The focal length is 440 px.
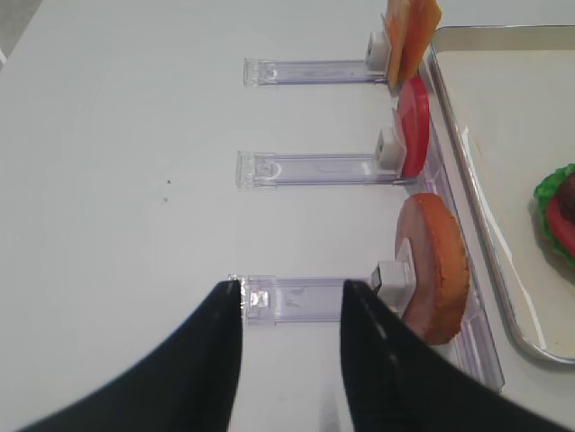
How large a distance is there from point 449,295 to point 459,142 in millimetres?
207

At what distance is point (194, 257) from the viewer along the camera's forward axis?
1.167 ft

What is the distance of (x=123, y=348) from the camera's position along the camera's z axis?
1.043 feet

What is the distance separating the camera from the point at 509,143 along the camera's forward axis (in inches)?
16.38

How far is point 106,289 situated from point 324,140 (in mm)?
231

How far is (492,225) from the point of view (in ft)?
1.20

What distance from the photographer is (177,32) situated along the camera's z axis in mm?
527

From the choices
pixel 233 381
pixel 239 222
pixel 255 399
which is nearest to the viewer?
pixel 233 381

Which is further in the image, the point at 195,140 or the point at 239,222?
the point at 195,140

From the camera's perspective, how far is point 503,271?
0.33 meters

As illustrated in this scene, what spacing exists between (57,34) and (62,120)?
0.523ft

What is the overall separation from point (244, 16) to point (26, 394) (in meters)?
0.45

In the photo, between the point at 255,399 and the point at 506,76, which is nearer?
the point at 255,399

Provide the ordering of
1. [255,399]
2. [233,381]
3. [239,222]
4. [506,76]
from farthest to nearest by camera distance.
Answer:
[506,76] > [239,222] > [255,399] > [233,381]

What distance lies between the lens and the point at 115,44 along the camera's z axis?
20.34 inches

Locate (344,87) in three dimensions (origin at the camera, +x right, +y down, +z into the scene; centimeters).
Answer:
(6.1, -13.6, 46.4)

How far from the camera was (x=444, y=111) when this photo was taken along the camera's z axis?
43.4 cm

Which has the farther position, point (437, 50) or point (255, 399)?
point (437, 50)

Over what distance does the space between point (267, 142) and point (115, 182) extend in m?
0.14

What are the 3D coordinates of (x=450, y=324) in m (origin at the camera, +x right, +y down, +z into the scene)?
(0.091, 0.060, 0.251)

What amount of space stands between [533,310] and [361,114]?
23.0 centimetres

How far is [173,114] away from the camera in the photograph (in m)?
0.45

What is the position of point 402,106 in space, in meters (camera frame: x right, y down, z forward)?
(0.097, -0.092, 0.368)
